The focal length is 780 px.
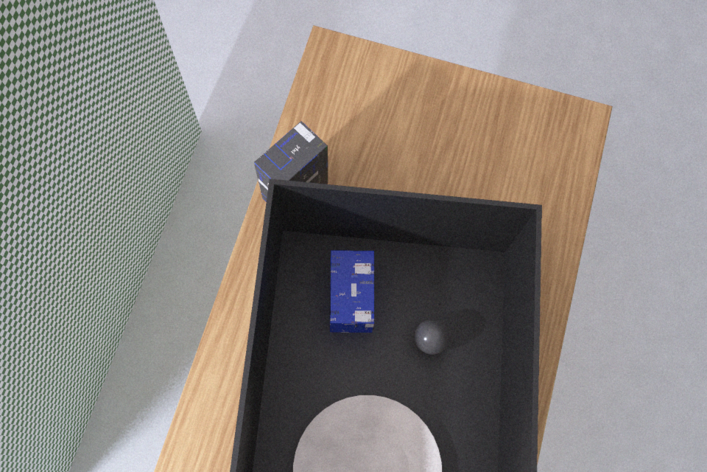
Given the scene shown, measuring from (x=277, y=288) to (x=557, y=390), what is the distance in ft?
3.158

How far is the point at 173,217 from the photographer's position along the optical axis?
207.8 centimetres

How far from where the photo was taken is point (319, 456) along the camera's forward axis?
1.223 metres

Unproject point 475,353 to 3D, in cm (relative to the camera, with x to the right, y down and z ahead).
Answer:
(20.1, 19.4, 128.7)

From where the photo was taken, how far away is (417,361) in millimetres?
1281

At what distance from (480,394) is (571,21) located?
1.428 meters

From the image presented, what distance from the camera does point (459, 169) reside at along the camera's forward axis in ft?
4.562

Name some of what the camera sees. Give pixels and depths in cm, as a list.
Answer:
- box (294, 159): 121.5 cm

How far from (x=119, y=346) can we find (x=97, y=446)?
0.803 ft

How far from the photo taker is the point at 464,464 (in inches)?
48.54

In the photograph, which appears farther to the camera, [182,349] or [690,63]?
[690,63]

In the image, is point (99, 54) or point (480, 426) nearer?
point (480, 426)

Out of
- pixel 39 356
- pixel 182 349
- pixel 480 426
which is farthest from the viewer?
pixel 182 349

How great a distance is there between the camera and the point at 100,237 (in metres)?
1.653

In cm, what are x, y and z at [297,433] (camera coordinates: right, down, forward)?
(-9.0, 31.3, 124.1)

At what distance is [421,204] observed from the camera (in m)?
1.161

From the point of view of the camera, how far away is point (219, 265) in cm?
204.1

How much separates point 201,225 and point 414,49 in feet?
2.599
